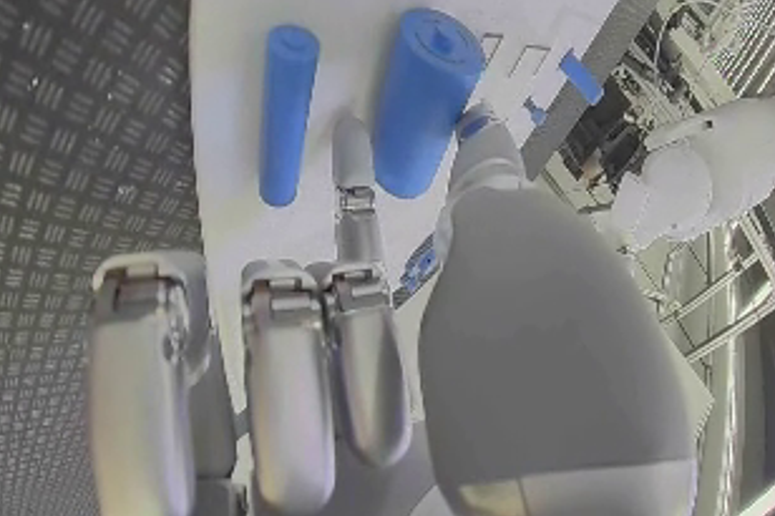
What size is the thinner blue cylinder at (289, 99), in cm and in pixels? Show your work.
Real span ~ 4.9 cm
Endpoints: (282, 205), (294, 27)
Apparent span = sqrt((294 - 282)**2 + (205 - 27)**2) = 178 px
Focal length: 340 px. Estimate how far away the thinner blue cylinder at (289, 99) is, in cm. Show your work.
Distance from the camera = focal length * real span / apparent span = 340 * 4.9 / 178 = 9.4 cm
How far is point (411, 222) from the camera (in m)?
0.294
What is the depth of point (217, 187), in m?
0.107
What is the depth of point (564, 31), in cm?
24.7
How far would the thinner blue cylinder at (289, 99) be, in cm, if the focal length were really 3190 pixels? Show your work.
Distance from the camera = focal length * real span / apparent span = 3190 * 4.9 / 178 = 87.8 cm
